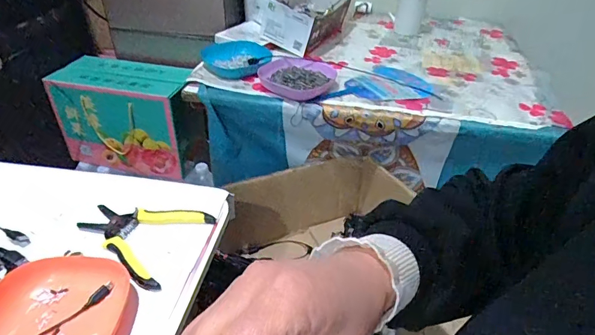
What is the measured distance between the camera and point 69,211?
54.2 centimetres

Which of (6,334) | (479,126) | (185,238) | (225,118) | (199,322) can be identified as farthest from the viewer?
(225,118)

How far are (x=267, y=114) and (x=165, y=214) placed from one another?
1.035ft

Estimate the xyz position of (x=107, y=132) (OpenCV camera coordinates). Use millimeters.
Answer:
(-463, -85, 993)

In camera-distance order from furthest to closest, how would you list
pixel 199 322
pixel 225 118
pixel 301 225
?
pixel 301 225 > pixel 225 118 > pixel 199 322

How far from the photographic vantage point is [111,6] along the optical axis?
97.9 centimetres

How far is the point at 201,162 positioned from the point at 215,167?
198mm

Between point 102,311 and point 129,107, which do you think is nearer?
point 102,311

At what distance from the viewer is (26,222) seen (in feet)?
1.729

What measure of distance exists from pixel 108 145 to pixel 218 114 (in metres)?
0.388

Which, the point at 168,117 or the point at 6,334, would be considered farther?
the point at 168,117

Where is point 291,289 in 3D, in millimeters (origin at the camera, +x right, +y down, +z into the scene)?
(-3, 55, 186)

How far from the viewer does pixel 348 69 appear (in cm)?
84.9

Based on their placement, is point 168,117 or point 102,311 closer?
point 102,311

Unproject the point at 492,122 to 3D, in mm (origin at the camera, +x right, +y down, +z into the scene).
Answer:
(349, -81, 731)

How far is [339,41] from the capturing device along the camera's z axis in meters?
0.986

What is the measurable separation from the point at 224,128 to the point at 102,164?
0.436 meters

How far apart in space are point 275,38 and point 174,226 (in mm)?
554

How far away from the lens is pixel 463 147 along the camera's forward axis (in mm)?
757

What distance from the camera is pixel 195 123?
3.331 ft

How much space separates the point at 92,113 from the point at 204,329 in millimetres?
921

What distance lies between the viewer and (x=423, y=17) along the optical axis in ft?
3.436

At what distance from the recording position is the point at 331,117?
760 mm
